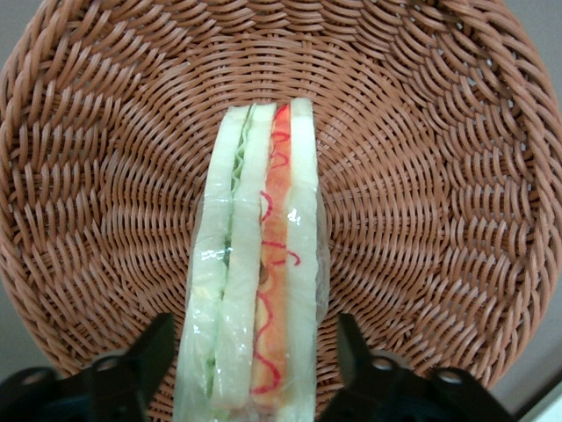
### Point to the sandwich, then give the depth in metres.
255,264, 0.132 m

### How far does the camera sit from the spot at 520,137?
0.156 m

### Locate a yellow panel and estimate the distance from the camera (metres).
Not in view

